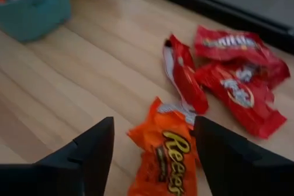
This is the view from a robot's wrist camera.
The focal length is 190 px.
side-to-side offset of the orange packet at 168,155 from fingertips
1.3 centimeters to the right or so.
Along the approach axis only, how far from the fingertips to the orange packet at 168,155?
0.7 centimeters forward.
